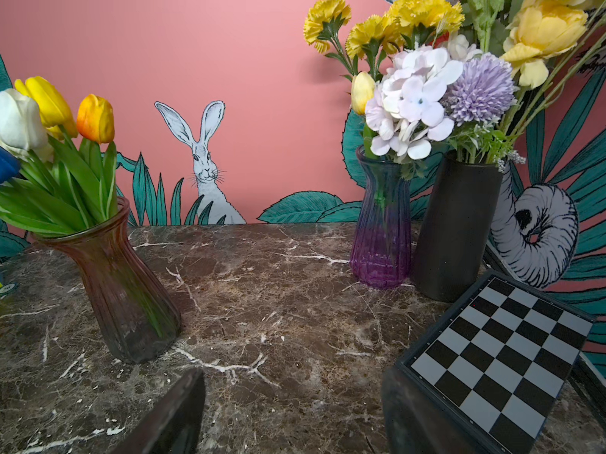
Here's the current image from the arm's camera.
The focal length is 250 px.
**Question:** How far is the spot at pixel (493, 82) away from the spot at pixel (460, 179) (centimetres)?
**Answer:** approximately 12.3 cm

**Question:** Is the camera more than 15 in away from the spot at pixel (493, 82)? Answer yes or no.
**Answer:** no

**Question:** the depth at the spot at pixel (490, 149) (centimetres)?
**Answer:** approximately 27.8 cm

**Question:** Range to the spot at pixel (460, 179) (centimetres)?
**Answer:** approximately 34.5 cm

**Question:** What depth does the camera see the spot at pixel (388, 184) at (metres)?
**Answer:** approximately 0.371 m

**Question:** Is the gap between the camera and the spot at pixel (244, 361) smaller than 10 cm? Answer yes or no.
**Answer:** no

